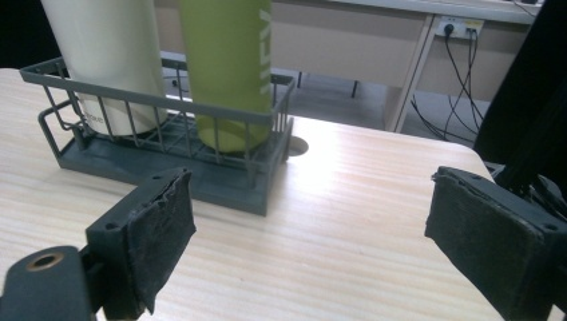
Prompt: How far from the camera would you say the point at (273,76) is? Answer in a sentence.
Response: It's about 29.3 cm away.

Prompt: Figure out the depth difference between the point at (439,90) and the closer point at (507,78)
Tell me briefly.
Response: Approximately 35.3 cm.

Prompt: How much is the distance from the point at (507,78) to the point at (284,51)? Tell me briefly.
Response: 98.2 cm

